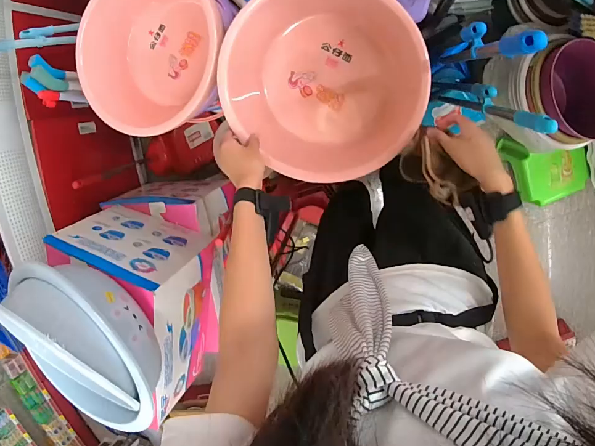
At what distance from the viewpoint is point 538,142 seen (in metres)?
0.761

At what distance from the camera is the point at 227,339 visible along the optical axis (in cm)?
36.9

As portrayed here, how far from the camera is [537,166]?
3.238 ft

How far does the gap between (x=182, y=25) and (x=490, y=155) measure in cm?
66.1

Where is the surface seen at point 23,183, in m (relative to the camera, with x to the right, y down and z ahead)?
(-0.744, -0.088, 0.826)

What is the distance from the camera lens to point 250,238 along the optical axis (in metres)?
0.472

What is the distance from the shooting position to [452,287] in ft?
1.457

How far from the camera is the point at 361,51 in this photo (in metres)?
0.652

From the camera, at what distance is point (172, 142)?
1.393 metres

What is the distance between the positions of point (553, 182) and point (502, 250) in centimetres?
86.0

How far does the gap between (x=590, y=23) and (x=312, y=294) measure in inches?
27.24

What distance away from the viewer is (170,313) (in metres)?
0.750

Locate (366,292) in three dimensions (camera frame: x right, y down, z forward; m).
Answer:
(0.077, 0.079, 0.417)

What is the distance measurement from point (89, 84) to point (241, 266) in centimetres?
55.1

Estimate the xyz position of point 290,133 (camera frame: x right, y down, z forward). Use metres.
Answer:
(-0.012, -0.173, 0.717)

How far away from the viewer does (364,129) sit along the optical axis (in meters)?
0.698
